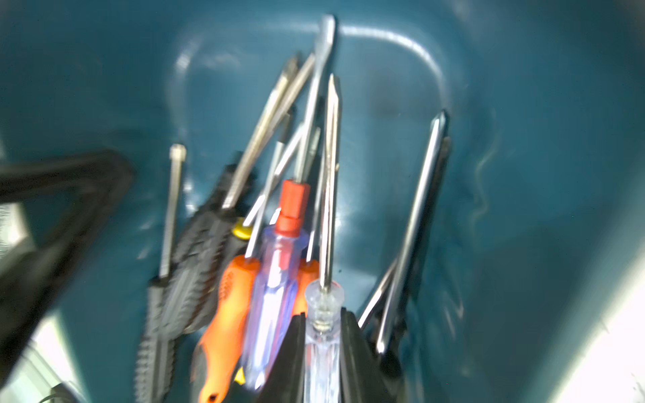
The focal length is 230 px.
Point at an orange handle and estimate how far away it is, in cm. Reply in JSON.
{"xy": [220, 343], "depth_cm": 11.3}
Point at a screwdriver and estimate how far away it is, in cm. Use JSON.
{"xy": [155, 358], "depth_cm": 12.6}
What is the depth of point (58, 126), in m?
0.083
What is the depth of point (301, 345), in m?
0.069
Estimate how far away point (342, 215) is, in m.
0.118
